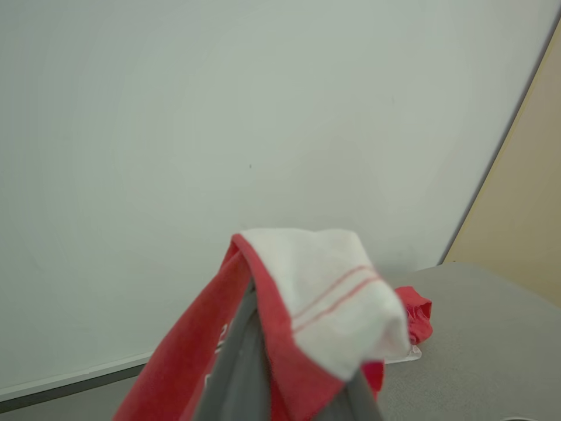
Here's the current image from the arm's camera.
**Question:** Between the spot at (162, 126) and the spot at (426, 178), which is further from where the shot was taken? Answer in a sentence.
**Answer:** I think the spot at (426, 178).

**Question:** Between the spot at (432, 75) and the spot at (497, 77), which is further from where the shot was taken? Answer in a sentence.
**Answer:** I think the spot at (497, 77).

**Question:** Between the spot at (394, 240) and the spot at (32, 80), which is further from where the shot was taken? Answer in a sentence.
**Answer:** I think the spot at (394, 240).

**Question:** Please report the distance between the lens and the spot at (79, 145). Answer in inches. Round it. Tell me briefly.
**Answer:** Somewhere near 19 inches.

